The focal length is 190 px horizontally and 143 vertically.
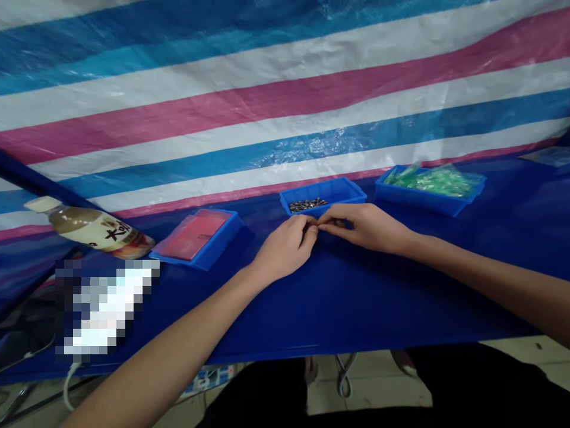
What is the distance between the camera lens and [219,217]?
369 millimetres

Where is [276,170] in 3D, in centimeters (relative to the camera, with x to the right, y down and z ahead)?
(-1.9, -14.2, 46.5)

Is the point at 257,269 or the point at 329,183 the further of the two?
the point at 329,183

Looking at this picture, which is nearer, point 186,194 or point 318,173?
point 318,173

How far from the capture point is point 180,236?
1.122 ft

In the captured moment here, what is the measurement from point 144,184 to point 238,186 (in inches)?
9.04

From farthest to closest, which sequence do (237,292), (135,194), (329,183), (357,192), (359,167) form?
(135,194) > (359,167) > (329,183) > (357,192) > (237,292)

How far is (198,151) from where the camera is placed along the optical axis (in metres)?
0.45

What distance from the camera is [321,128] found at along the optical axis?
0.42m

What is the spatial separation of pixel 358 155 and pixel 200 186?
41.4 cm

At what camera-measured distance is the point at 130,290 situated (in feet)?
1.10

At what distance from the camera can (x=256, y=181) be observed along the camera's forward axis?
0.48 metres

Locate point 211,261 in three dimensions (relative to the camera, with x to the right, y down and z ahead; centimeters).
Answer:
(-12.5, 10.7, 32.8)

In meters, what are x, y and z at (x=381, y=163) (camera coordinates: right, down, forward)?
(0.237, -0.162, 0.444)

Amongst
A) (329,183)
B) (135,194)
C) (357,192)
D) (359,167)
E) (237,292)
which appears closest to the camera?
(237,292)

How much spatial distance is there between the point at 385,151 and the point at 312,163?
0.17 meters

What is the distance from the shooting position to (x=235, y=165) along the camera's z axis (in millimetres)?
476

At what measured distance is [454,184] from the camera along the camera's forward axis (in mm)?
292

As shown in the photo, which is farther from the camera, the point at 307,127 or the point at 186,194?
the point at 186,194

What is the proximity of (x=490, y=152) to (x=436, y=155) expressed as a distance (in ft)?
0.43

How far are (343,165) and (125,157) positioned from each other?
19.23 inches

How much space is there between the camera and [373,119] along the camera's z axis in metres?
0.40

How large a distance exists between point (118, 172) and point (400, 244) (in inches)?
23.73
